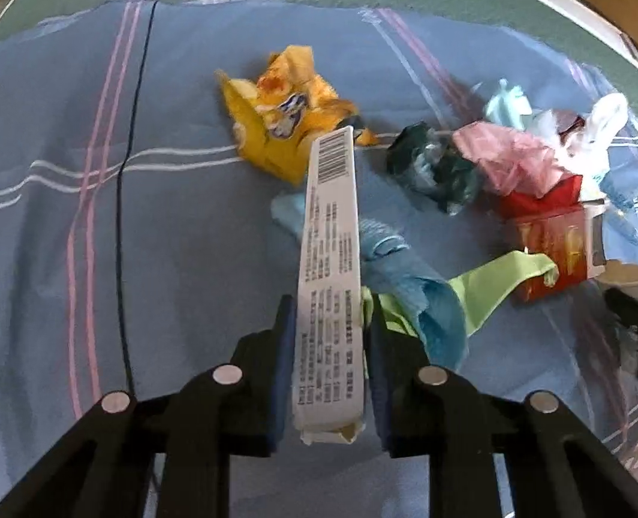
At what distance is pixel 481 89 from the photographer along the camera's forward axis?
1.226 feet

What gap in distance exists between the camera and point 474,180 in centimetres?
22.7

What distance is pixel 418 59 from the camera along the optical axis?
38.0cm

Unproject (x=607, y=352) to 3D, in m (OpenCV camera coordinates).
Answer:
(0.236, 0.087, 0.230)

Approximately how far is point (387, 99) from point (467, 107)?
0.095 m

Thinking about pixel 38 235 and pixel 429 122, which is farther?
pixel 429 122

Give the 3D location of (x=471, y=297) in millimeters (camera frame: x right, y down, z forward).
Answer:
(72, 20, 164)

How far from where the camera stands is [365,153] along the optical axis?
0.946 feet

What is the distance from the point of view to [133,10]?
1.101 ft

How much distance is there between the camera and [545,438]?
0.055 m

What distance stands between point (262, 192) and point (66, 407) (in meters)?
0.193

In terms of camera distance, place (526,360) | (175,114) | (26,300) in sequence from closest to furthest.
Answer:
(26,300)
(526,360)
(175,114)

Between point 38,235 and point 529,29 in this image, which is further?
point 529,29

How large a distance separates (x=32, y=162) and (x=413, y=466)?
13.59 inches

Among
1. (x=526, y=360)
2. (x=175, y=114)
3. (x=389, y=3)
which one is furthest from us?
(x=389, y=3)

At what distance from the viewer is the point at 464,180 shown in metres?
0.226

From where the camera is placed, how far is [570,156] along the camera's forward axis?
0.288 metres

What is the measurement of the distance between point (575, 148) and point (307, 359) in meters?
0.330

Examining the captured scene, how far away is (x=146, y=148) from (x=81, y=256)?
0.330 feet

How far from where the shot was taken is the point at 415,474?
17.7cm

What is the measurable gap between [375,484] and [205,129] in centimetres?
27.5

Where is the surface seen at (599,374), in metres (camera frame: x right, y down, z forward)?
(0.220, 0.100, 0.220)
